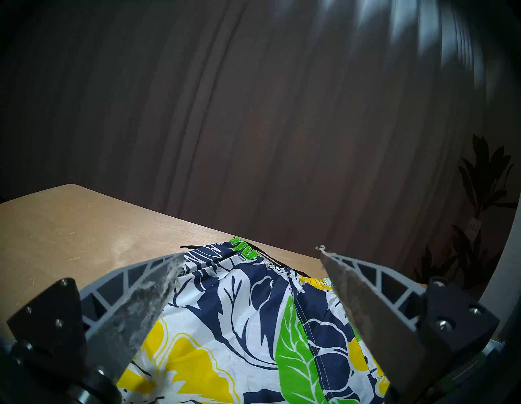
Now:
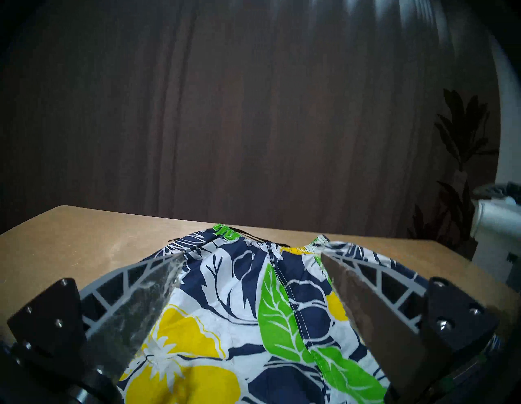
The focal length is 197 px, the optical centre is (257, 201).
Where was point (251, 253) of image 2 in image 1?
[270, 279]
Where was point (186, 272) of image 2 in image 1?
[200, 292]
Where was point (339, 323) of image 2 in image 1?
[358, 372]
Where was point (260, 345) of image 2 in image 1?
[277, 392]
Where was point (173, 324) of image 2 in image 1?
[184, 356]
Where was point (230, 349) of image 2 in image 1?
[245, 394]
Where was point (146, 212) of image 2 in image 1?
[155, 203]
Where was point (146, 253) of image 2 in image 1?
[153, 256]
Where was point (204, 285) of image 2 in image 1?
[220, 313]
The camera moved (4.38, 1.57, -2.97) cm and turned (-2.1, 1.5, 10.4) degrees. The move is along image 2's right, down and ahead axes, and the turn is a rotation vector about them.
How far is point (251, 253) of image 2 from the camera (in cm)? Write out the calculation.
Same point in image 1: (270, 279)
Lens distortion: small
Without the rotation = (270, 279) rotated by (2.1, -1.5, -10.4) degrees = (278, 268)
Disparity in x = 278 - 251 = 27 px
Pixels from centre = 278 - 257 = 21 px
Depth = (focal length · move right - pixels from centre · move ahead) / disparity = (197 · 4.38 - 21 · (-2.97)) / 27 = (862.86 - (-62.37)) / 27 = 925.23 / 27 = 34.3 cm
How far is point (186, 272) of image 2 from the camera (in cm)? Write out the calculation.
Same point in image 1: (200, 292)
Lens distortion: small
Without the rotation = (200, 292) rotated by (2.1, -1.5, -10.4) degrees = (212, 293)
Disparity in x = 212 - 186 = 26 px
Pixels from centre = 212 - 257 = -45 px
Depth = (focal length · move right - pixels from centre · move ahead) / disparity = (197 · 4.38 - (-45) · (-2.97)) / 26 = (862.86 - 133.65) / 26 = 729.21 / 26 = 28.0 cm
